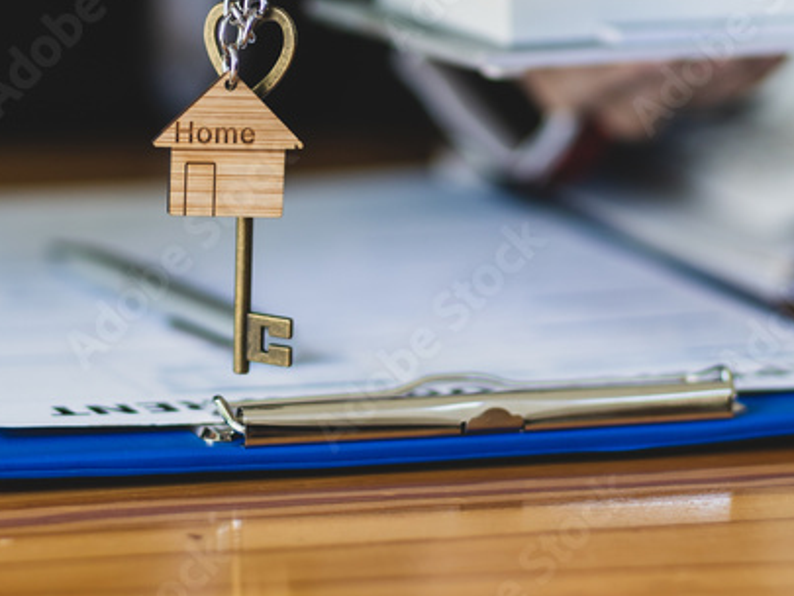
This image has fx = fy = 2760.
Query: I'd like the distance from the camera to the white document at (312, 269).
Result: 73.6 centimeters
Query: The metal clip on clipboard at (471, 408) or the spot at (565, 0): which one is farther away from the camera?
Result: the spot at (565, 0)
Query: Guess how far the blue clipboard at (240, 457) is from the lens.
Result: 57.7 centimeters
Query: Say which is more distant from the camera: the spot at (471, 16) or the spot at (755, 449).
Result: the spot at (471, 16)
